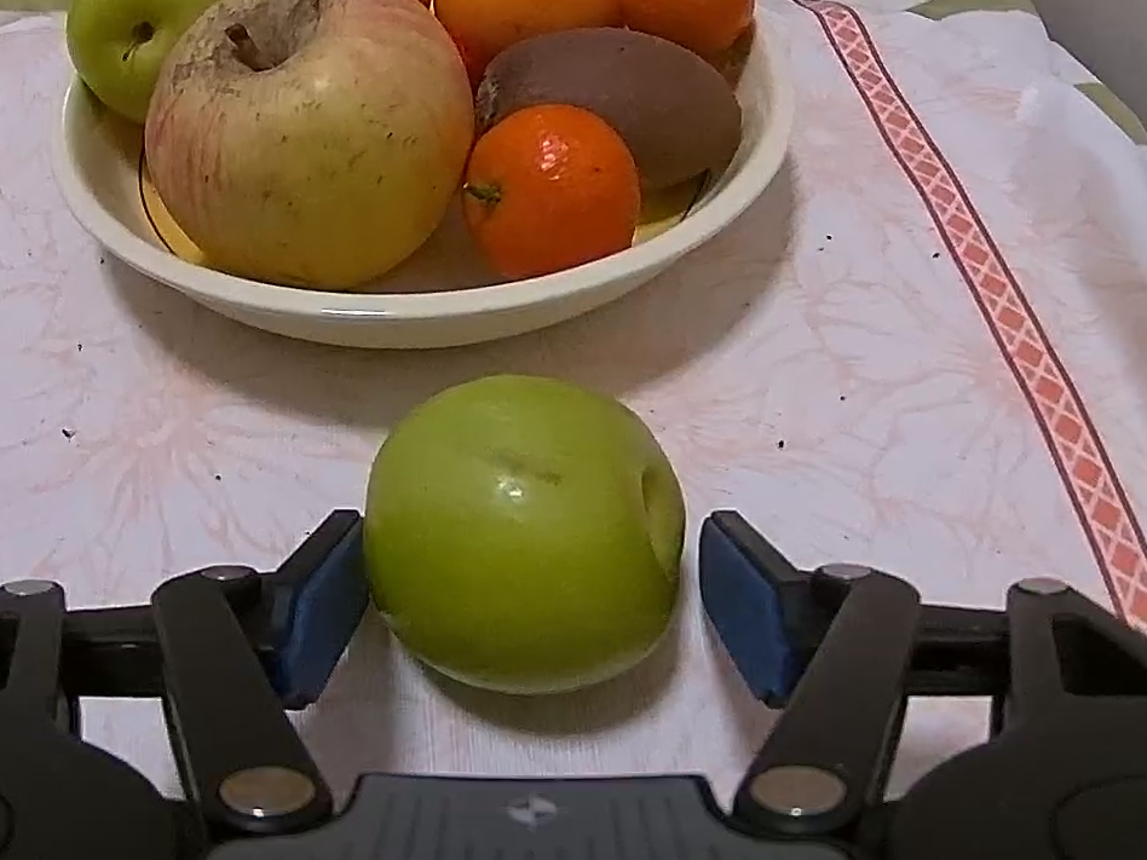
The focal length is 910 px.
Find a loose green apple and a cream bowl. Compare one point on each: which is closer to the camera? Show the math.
Loose green apple: at (522, 532), depth ≈ 11.3 cm
Cream bowl: at (322, 310), depth ≈ 16.5 cm
Depths: 11.3 < 16.5
Closer: loose green apple
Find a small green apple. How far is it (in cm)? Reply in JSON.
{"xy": [148, 9], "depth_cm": 20.1}
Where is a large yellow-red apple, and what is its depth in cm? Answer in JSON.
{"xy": [309, 130], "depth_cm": 16.3}
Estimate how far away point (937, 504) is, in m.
0.180
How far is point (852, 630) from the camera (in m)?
0.082
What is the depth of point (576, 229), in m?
0.182
